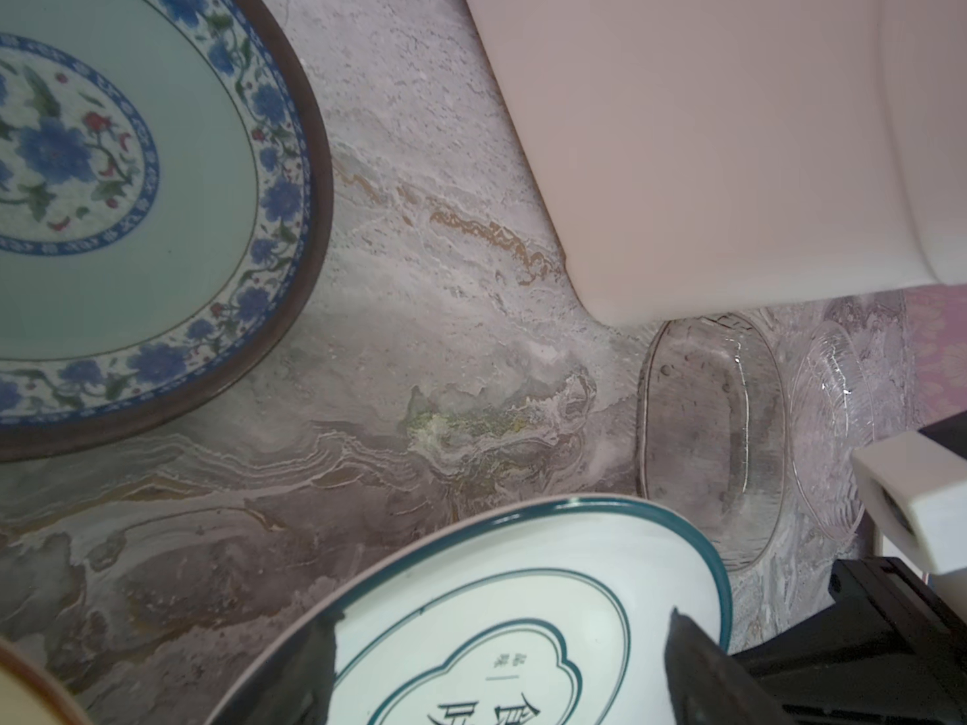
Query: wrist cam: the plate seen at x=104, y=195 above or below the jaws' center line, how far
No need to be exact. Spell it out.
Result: Up: eight centimetres
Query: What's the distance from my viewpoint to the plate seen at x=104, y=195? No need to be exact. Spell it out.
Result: Thirteen centimetres
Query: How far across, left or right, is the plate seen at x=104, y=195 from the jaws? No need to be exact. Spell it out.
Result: Left: eleven centimetres
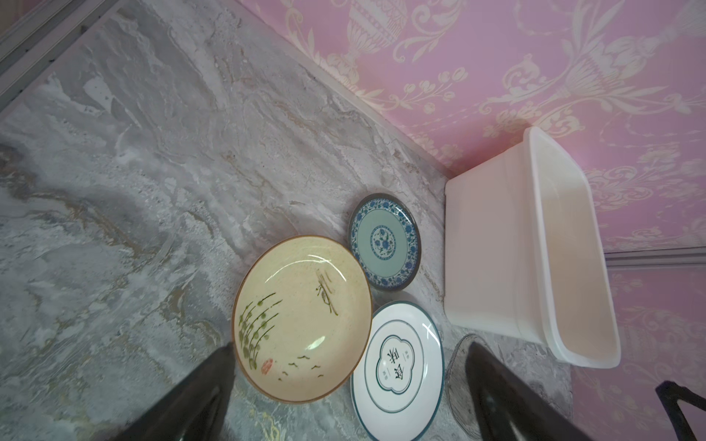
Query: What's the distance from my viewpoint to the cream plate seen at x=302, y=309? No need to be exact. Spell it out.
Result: Thirty-two centimetres
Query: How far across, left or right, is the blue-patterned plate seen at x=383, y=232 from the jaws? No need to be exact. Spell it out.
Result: Right: six centimetres
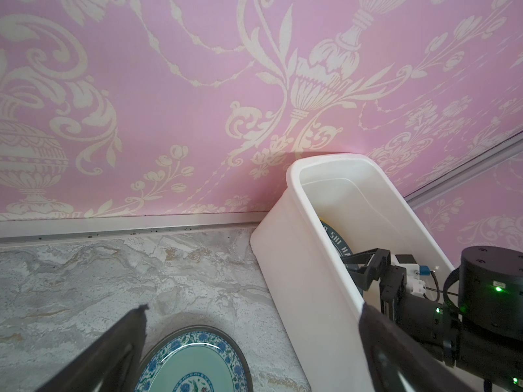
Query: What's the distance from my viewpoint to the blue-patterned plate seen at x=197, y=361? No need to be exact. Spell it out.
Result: Twenty-eight centimetres
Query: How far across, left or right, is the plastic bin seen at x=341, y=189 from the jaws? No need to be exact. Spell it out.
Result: Right: eighteen centimetres
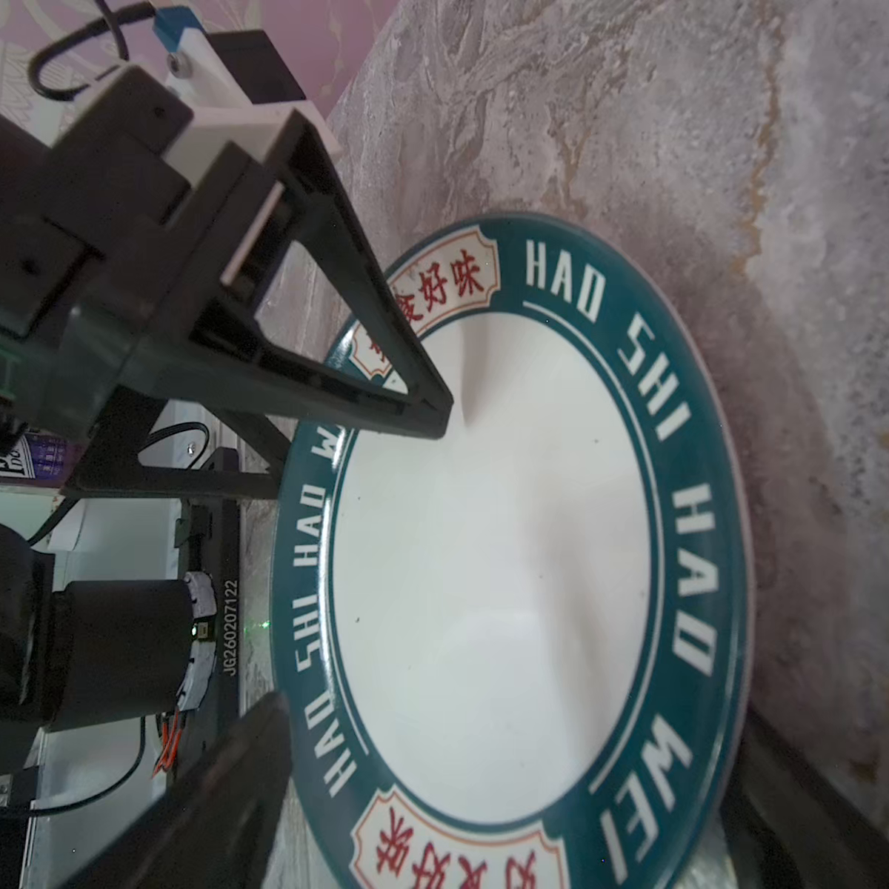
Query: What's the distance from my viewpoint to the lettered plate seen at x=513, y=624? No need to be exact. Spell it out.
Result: Thirteen centimetres
